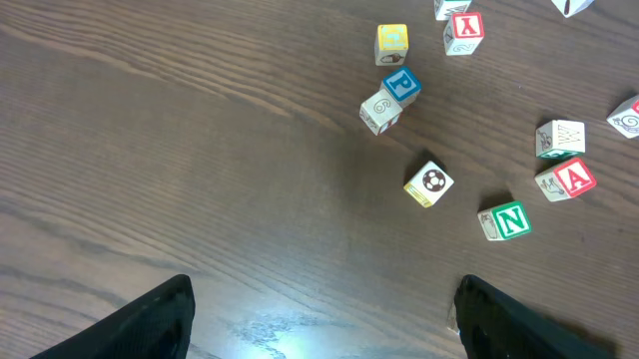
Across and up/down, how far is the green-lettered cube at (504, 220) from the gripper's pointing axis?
16.6 centimeters to the right; 8.9 centimeters down.
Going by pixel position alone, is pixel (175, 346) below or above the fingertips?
Below.
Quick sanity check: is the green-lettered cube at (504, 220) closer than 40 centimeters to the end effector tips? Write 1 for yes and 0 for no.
1
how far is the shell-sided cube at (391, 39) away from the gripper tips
About 30.5 centimeters.
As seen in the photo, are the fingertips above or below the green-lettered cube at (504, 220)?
Below.
